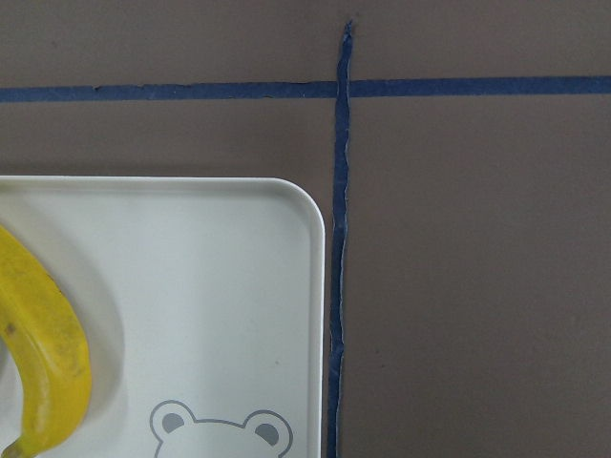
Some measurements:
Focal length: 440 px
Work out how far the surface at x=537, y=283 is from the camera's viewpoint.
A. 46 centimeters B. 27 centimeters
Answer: B
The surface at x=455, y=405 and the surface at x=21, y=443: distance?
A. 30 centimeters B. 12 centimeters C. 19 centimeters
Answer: A
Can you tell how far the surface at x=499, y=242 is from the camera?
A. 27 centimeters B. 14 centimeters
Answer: A
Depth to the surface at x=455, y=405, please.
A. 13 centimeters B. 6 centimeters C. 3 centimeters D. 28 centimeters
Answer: D
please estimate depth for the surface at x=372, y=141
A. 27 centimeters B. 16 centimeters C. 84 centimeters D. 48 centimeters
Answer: A
